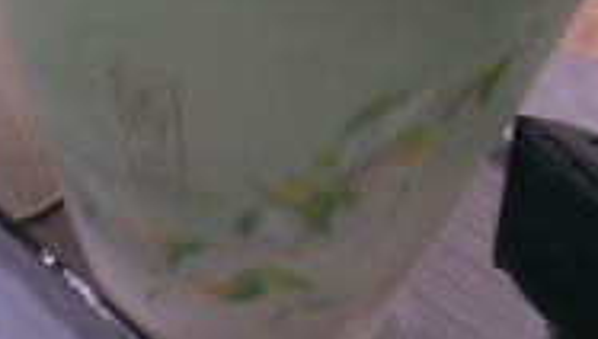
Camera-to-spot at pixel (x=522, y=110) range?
approximately 24.8 cm

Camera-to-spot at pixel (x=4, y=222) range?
approximately 14.8 cm

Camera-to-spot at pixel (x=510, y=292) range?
approximately 23.4 cm

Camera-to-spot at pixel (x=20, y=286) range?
approximately 21.7 cm

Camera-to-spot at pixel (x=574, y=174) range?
approximately 8.9 cm

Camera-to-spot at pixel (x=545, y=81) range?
approximately 23.5 cm

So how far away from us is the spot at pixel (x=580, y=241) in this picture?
approximately 8.7 cm

